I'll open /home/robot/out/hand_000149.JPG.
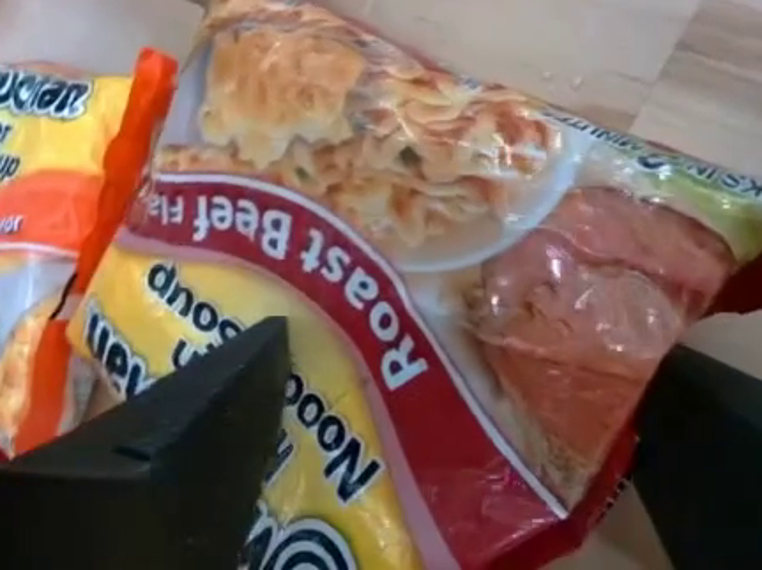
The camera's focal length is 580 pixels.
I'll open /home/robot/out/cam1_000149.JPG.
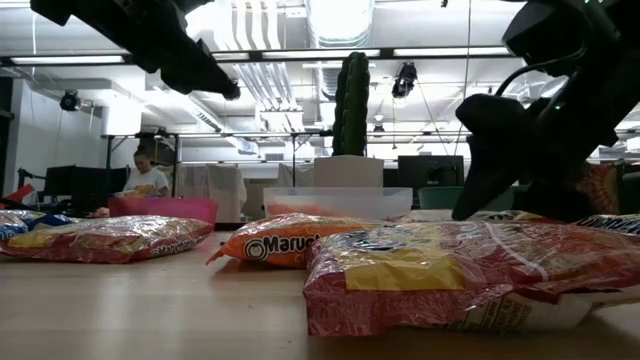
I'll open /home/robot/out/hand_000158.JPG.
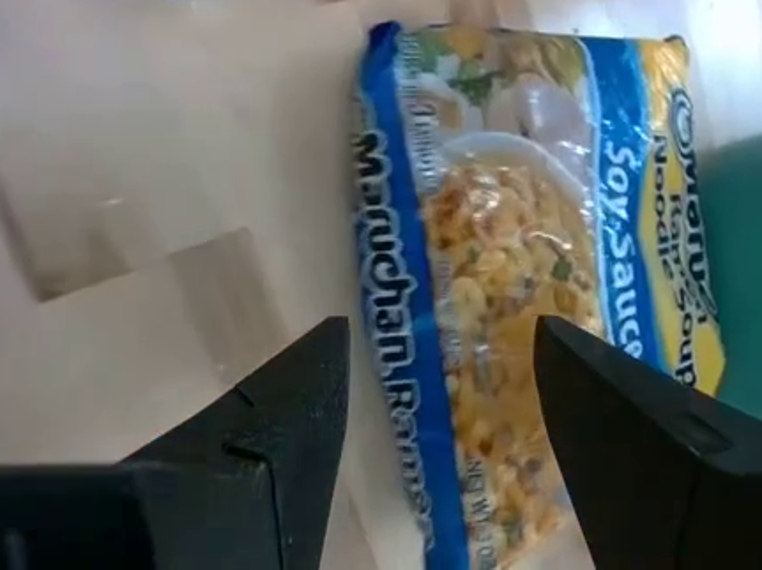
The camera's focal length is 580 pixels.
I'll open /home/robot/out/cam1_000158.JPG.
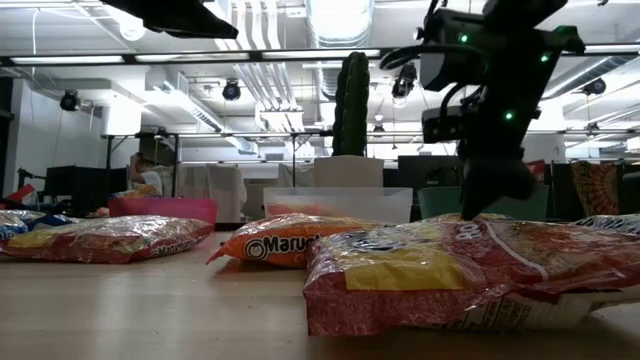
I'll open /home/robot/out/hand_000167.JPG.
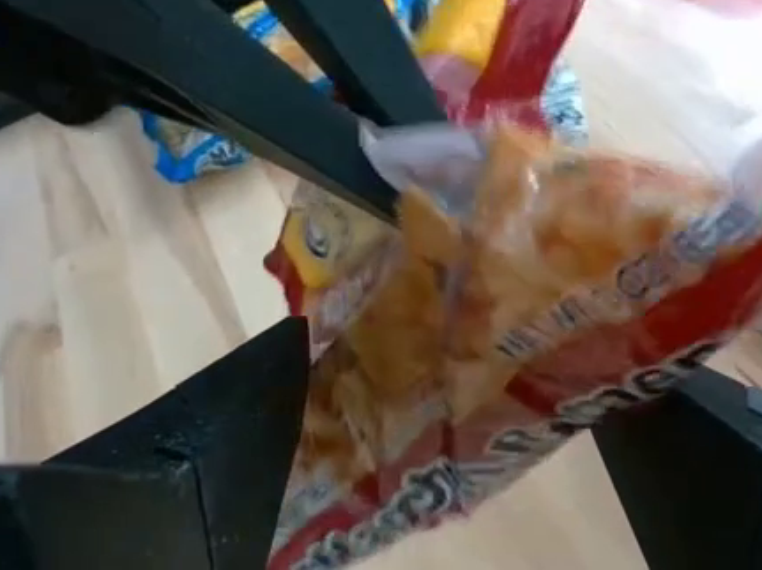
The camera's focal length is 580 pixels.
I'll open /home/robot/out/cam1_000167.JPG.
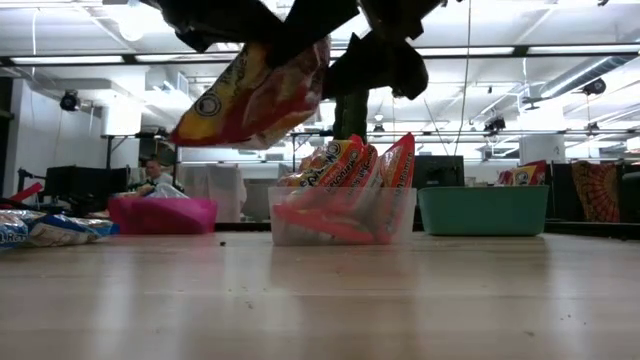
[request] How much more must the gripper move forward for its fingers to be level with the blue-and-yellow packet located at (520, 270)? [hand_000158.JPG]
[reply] Along the gripper's pointing direction, the blue-and-yellow packet located at (520, 270) lies ahead of the fingertips by 0.9 inches.
